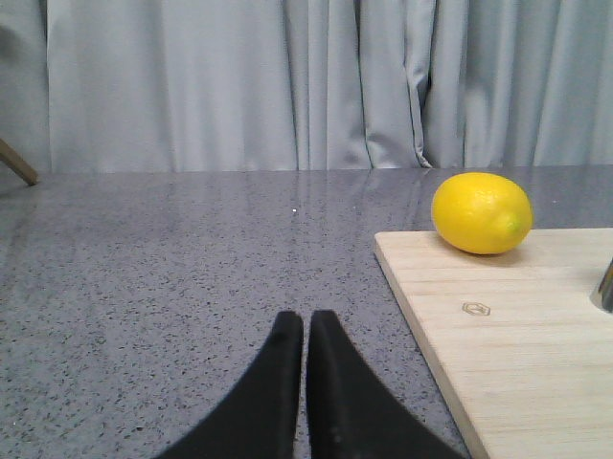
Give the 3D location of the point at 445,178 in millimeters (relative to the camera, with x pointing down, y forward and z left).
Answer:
(-46, 685, -201)

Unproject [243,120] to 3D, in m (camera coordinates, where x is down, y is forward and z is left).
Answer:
(-0.134, 0.709, 0.095)

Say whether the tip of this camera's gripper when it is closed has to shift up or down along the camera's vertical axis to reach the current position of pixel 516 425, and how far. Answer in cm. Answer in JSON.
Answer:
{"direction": "down", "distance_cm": 6.1}

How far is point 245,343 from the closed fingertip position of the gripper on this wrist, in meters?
0.192

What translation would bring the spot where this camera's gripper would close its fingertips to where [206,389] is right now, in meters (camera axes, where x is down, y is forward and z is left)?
(0.064, 0.141, 0.054)

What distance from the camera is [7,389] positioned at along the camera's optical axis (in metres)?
0.258

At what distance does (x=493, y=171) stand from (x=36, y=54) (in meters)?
0.677

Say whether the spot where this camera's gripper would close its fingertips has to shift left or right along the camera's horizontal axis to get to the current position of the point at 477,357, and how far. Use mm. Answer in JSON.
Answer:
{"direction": "right", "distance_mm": 92}

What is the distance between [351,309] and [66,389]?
18.2cm

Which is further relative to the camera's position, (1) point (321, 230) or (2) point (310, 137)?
(2) point (310, 137)

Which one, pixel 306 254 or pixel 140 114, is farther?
pixel 140 114

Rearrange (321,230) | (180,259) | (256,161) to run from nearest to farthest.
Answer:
(180,259) < (321,230) < (256,161)

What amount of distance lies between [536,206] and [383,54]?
29.3 cm

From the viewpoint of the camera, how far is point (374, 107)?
711 millimetres

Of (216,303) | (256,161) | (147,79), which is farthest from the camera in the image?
(256,161)

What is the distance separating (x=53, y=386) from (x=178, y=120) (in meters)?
0.500

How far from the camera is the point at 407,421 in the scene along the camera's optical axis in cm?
7.0

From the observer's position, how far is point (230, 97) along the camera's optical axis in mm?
696

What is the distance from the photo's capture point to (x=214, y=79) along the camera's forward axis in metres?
0.686

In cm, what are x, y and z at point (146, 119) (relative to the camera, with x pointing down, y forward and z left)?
(-13.4, 69.6, 23.6)

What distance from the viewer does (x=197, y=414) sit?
240 mm

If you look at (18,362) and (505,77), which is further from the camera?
(505,77)

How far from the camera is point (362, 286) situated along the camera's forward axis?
14.51 inches

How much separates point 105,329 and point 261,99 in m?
0.461

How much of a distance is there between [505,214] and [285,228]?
22.4 centimetres

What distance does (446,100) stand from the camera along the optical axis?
70.1 centimetres

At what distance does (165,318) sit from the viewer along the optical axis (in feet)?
1.070
